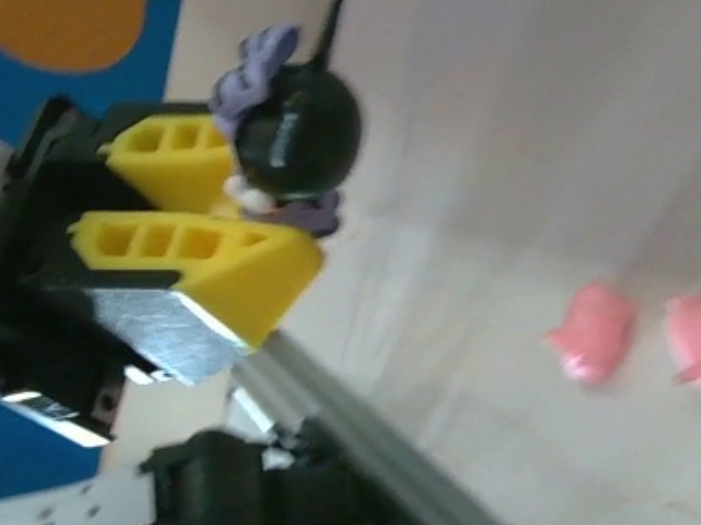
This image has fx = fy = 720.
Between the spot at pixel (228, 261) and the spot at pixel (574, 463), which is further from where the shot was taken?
spot at pixel (574, 463)

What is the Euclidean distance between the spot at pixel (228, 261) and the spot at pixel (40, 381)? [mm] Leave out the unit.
69

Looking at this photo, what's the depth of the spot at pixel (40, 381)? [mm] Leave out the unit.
211

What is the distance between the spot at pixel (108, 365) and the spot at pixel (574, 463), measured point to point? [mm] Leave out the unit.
237

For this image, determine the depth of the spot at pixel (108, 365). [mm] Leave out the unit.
233

